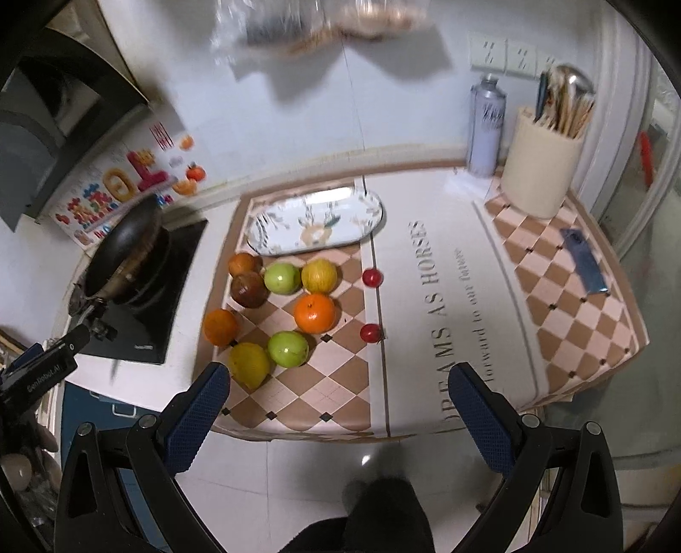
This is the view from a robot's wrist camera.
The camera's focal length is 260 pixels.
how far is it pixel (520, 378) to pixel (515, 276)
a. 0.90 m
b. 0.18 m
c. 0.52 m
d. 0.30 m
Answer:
b
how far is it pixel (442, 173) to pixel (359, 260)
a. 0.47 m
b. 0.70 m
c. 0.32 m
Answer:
c
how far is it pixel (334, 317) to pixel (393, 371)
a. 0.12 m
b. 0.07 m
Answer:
a
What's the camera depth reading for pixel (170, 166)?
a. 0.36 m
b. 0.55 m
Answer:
b
